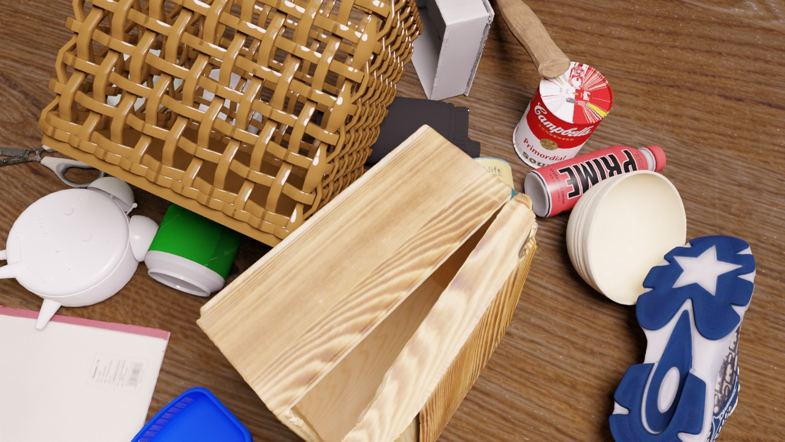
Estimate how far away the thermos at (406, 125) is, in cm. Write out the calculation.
Edges: (364, 163), (480, 154)
Actual size across the line of sight ≈ 14.3 cm
Size in pixels = √((480 - 364)² + (163 - 154)²) = 116 px
Focal length ≈ 560 px
Depth = focal length × actual size / size in pixels = 560 × 14.3 / 116 = 69.0 cm
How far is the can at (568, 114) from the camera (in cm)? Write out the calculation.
Edges: (595, 69), (524, 162)
Actual size across the line of sight ≈ 14.6 cm
Size in pixels = √((595 - 524)² + (162 - 69)²) = 117 px
Depth = focal length × actual size / size in pixels = 560 × 14.6 / 117 = 69.9 cm
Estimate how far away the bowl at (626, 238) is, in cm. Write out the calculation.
Edges: (668, 179), (583, 279)
Actual size across the line of sight ≈ 15.3 cm
Size in pixels = √((668 - 583)² + (279 - 179)²) = 131 px
Depth = focal length × actual size / size in pixels = 560 × 15.3 / 131 = 65.4 cm
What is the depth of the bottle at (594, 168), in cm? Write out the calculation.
Edges: (529, 196), (665, 155)
Actual size across the line of sight ≈ 17.8 cm
Size in pixels = √((665 - 529)² + (196 - 155)²) = 142 px
Depth = focal length × actual size / size in pixels = 560 × 17.8 / 142 = 70.2 cm
